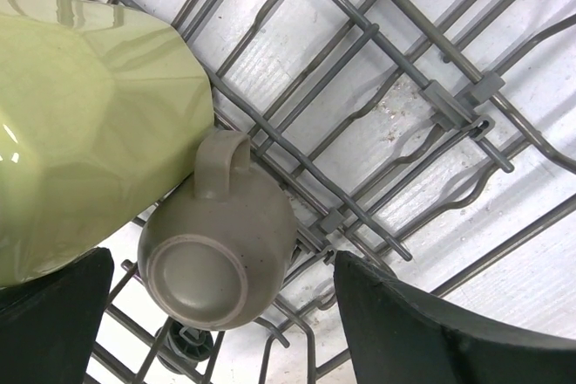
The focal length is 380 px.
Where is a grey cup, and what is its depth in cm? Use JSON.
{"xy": [217, 240], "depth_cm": 13.3}
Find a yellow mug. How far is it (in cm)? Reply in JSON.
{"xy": [40, 117], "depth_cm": 8.0}
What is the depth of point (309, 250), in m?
0.19
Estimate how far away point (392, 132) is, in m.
0.17
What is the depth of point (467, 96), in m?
0.15
